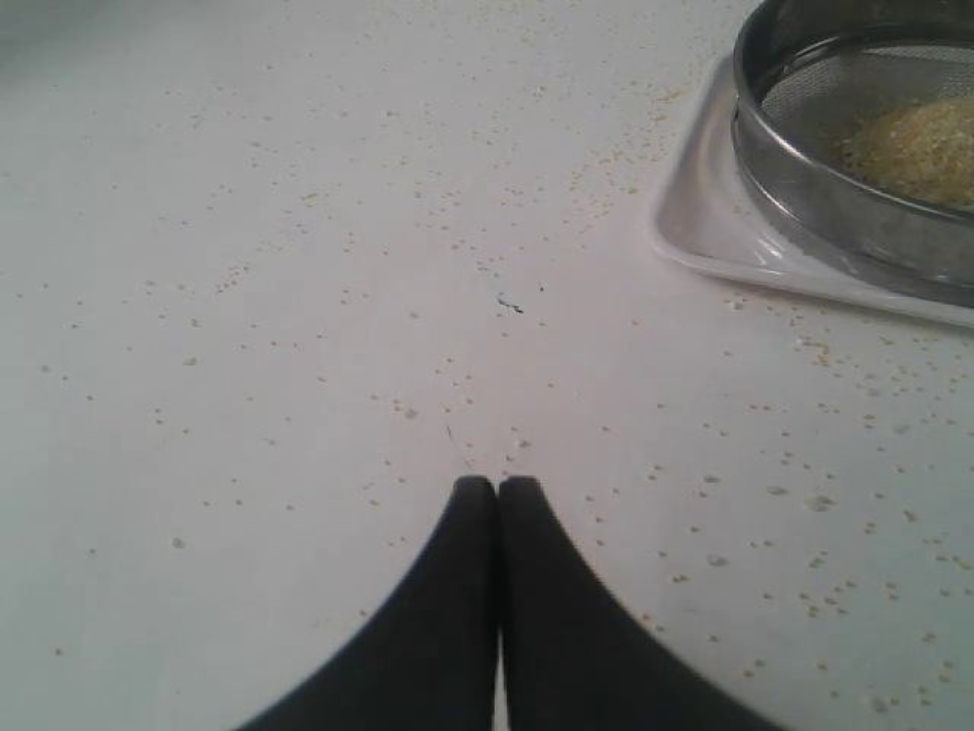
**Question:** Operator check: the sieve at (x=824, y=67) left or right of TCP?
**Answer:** Right, that's it.

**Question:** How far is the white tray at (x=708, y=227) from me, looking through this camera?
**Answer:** Roughly 34.4 cm.

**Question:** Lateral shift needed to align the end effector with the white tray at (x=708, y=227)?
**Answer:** Probably 10.1 cm right.

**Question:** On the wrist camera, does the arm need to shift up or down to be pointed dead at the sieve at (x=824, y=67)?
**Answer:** Move up in the image.

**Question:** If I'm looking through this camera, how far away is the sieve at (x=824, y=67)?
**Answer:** Maybe 40.0 cm.

